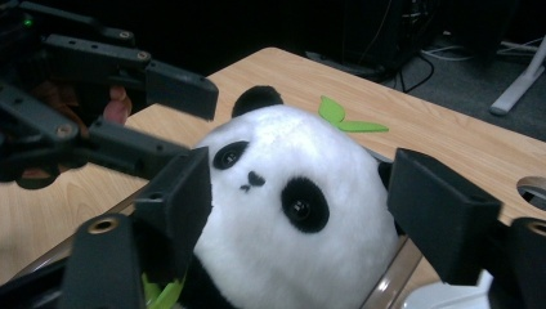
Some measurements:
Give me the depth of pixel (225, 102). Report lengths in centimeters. 50.8cm
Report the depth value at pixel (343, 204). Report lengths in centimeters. 13.3cm
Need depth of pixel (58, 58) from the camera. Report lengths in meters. 0.146m
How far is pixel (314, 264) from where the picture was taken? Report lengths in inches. 5.0in
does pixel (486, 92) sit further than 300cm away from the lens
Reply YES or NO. NO
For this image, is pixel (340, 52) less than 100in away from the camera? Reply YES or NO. YES
